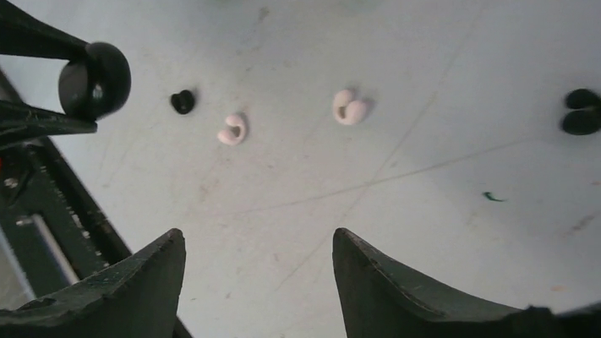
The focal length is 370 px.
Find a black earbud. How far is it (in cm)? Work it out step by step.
Pixel: (586, 121)
Edge pixels: (585, 89), (585, 134)
Apparent size = 134 - 89 = 45 px
True size: about 2.7 cm
Depth = focal length * true size / apparent size = 370 * 2.7 / 45 = 22.2 cm
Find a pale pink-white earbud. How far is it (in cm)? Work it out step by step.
Pixel: (232, 135)
Edge pixels: (227, 144), (241, 117)
Apparent size = sqrt((241 - 227)^2 + (144 - 117)^2) = 30 px
True size: about 2.7 cm
Depth = focal length * true size / apparent size = 370 * 2.7 / 30 = 33.3 cm
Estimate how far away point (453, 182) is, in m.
0.243
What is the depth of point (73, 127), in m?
0.206
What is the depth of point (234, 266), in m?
0.319
